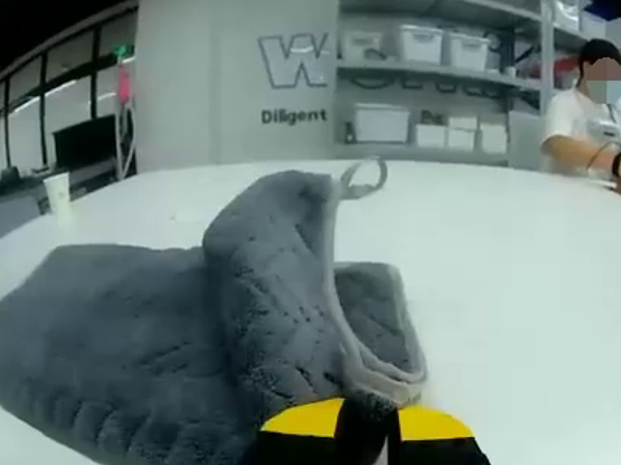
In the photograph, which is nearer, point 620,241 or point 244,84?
point 620,241

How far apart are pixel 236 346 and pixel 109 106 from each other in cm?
377.5

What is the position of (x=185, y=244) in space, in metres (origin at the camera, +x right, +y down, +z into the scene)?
(-0.146, 0.012, 0.364)

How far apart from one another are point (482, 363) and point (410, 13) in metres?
2.74

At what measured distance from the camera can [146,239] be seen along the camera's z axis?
0.39 meters

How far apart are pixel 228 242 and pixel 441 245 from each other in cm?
24.7

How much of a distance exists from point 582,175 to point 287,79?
2209 mm

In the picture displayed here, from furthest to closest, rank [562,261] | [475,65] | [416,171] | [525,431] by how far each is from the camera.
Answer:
[475,65]
[416,171]
[562,261]
[525,431]

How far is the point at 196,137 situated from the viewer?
255.1 cm

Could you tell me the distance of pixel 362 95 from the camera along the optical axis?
2463 millimetres

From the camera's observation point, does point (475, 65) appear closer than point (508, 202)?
No

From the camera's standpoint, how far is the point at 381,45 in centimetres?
190.5

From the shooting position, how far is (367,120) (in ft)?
7.16

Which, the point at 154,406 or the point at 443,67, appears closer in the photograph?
the point at 154,406

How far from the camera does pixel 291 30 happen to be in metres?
2.32

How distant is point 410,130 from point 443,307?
232.9 cm

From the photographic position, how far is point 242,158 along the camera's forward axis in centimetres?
267.1

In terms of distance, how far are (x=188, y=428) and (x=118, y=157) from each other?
2.83 m

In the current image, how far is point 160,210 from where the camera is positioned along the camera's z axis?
21.11 inches

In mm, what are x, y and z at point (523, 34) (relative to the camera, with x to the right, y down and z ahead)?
(1761, -1796, 2033)

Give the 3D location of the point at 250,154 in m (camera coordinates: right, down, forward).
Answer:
(-0.506, -0.651, 2.663)

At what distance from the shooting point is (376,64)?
1.83 metres

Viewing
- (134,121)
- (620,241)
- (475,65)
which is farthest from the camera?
(134,121)
